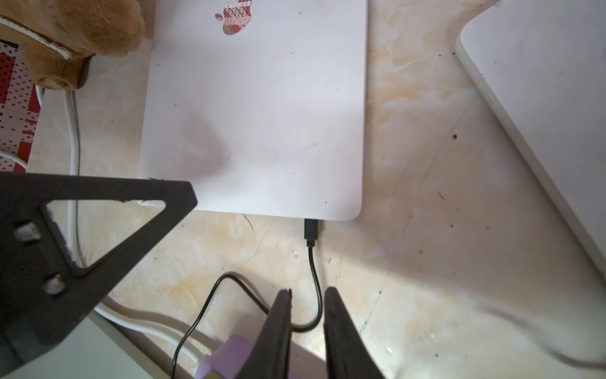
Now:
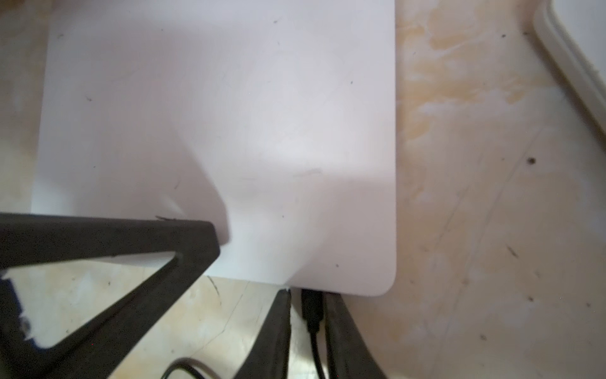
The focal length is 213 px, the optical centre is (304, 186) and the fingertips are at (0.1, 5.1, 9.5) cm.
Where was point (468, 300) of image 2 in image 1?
[411, 228]
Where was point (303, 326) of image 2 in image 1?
[304, 244]
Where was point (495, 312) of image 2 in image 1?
[429, 235]
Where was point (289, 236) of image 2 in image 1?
[295, 185]
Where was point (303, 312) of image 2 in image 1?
[304, 234]
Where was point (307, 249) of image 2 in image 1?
[306, 193]
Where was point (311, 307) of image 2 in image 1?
[309, 230]
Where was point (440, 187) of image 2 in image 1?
[396, 155]
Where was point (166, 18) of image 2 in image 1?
[224, 51]
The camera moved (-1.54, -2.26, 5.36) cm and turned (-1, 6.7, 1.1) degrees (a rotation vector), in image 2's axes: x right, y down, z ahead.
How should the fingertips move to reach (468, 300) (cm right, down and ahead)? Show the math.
Same point in image 1: (411, 228)
Lens distortion: small
With the camera's turn undone = (411, 228) rotated by (1, -6.7, -1.1) degrees = (382, 220)
Parallax in x = 382 - 468 = -86 px
Pixels from centre = 382 - 304 = 78 px
Depth = (focal length * move right - pixels from centre * move ahead) / parallax = (213 * (-1.54) - 78 * 5.36) / (-86) = (-328.02 - 418.08) / (-86) = -746.1 / (-86) = 8.7 cm
Right of the camera ~ 6.7 cm
Down from the camera ~ 4.3 cm
Offset = (right, down, depth) - fingertips = (6.7, 4.3, 8.7) - (0.1, 5.1, 9.5) = (6.6, -0.8, -0.8) cm
Would closing now pinch that exact spot? no
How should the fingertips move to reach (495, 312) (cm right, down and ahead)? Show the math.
Same point in image 1: (429, 235)
Lens distortion: small
With the camera's turn undone = (429, 235) rotated by (1, -6.7, -1.1) degrees = (398, 226)
Parallax in x = 398 - 495 = -97 px
Pixels from centre = 398 - 304 = 94 px
Depth = (focal length * move right - pixels from centre * move ahead) / parallax = (213 * (-1.54) - 94 * 5.36) / (-97) = (-328.02 - 503.84) / (-97) = -831.86 / (-97) = 8.6 cm
Right of the camera ~ 7.7 cm
Down from the camera ~ 4.8 cm
Offset = (right, down, depth) - fingertips = (7.7, 4.8, 8.6) - (0.1, 5.1, 9.5) = (7.6, -0.3, -0.9) cm
Would closing now pinch that exact spot? no
